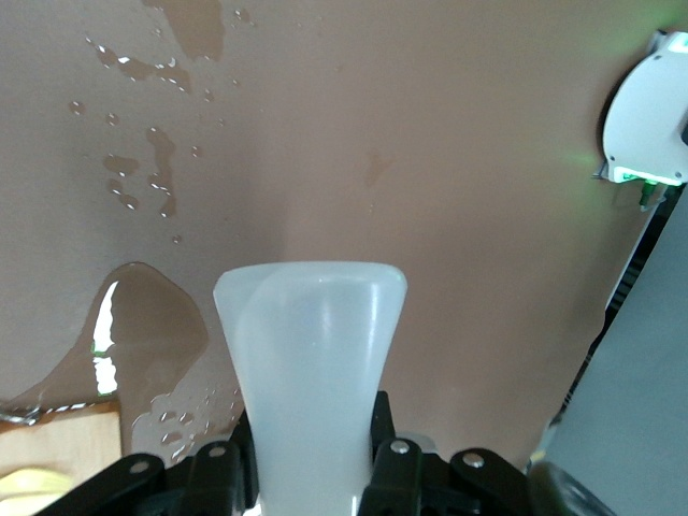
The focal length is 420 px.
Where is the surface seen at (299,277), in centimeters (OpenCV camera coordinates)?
(-1.5, 0.6, 13.1)

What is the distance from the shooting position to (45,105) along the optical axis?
0.283 m

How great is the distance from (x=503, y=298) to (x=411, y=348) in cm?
16.5

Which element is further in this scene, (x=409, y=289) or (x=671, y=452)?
(x=671, y=452)

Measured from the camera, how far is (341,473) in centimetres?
12.5

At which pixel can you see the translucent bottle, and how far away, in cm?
(313, 344), 12.8 cm

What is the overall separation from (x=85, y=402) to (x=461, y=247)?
44.6cm

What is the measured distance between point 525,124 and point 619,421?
2.153ft

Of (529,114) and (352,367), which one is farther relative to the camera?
(529,114)

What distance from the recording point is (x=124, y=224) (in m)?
0.339

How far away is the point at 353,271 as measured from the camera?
0.134m

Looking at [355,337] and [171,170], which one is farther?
[171,170]

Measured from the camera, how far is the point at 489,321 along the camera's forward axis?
24.76 inches

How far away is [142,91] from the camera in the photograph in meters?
0.304

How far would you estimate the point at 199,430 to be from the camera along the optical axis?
0.473 metres

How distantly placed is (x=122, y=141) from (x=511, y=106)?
0.393m

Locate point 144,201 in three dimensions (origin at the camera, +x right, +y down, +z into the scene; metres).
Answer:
(-0.165, -0.048, 0.339)

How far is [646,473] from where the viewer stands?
0.768 metres
